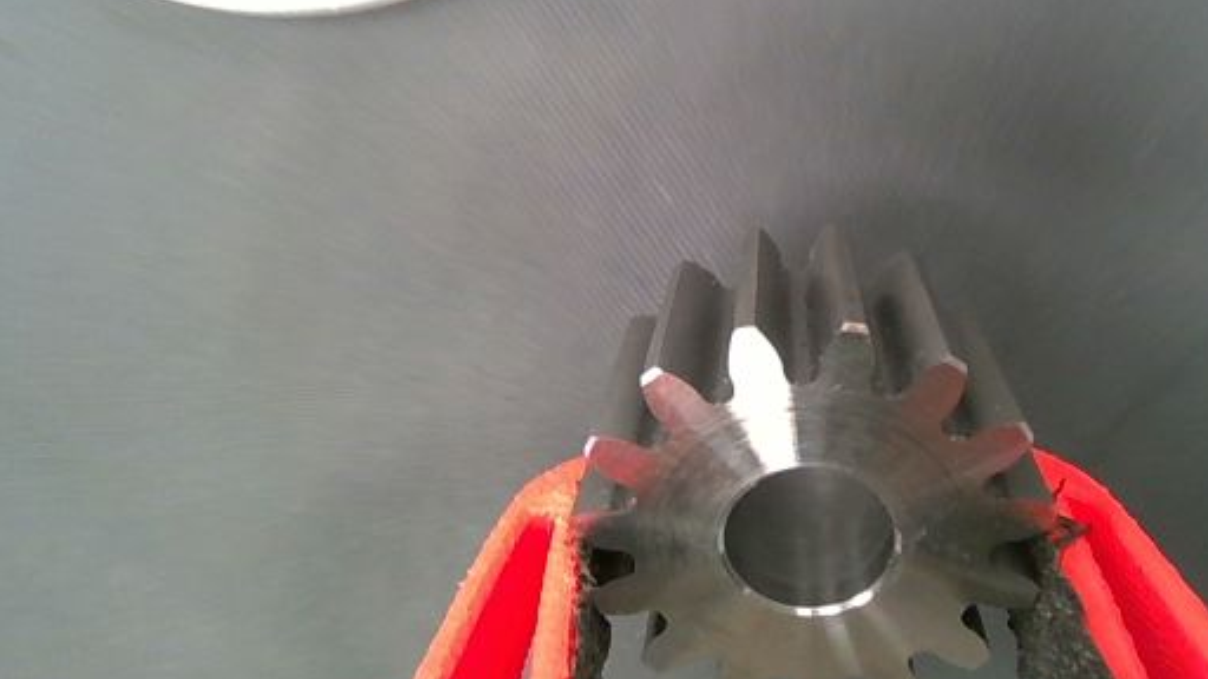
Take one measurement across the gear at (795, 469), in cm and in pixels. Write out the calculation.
True span: about 3.5 cm
Edges: (614, 405), (1003, 544)
Apparent span = sqrt((1003 - 614)^2 + (544 - 405)^2) = 413 px
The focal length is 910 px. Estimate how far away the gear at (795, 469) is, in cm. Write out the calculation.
Depth = focal length * true span / apparent span = 910 * 3.5 / 413 = 7.7 cm
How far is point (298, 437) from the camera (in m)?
0.150
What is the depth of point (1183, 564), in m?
0.141
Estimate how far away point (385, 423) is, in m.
0.147
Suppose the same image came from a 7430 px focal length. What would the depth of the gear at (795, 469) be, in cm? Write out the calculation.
Depth = focal length * true span / apparent span = 7430 * 3.5 / 413 = 63.0 cm
